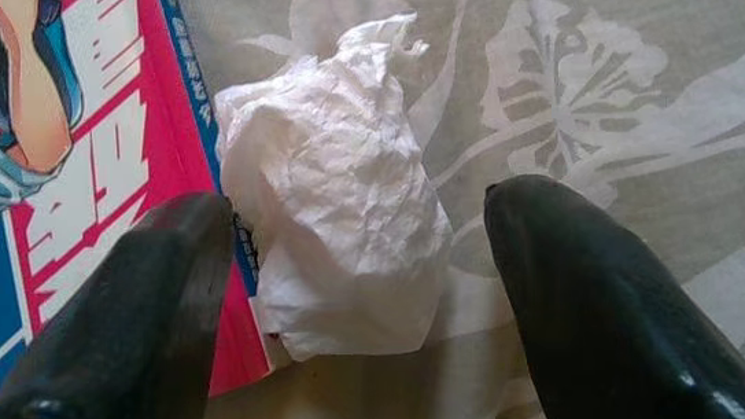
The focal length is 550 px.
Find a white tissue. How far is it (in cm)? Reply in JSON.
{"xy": [325, 179], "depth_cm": 9.3}
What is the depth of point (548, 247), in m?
0.081
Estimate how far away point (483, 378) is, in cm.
12.3
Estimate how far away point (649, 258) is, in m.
0.069
